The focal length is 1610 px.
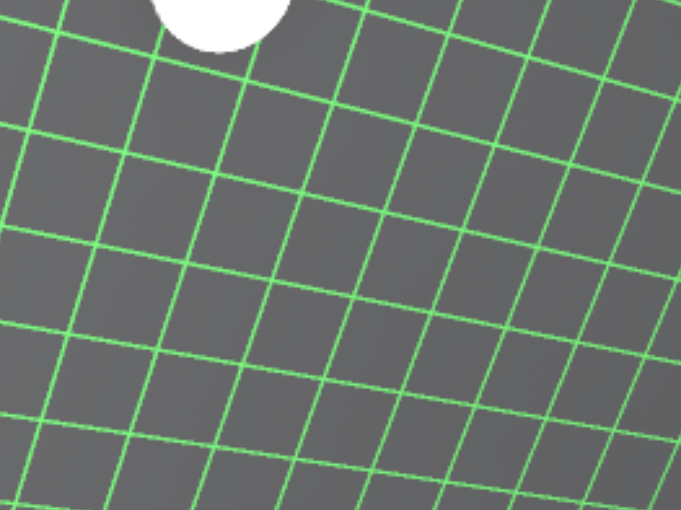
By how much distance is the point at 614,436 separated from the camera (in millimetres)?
334

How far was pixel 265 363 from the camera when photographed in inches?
11.65

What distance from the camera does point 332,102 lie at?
0.924 ft

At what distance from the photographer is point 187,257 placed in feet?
0.93
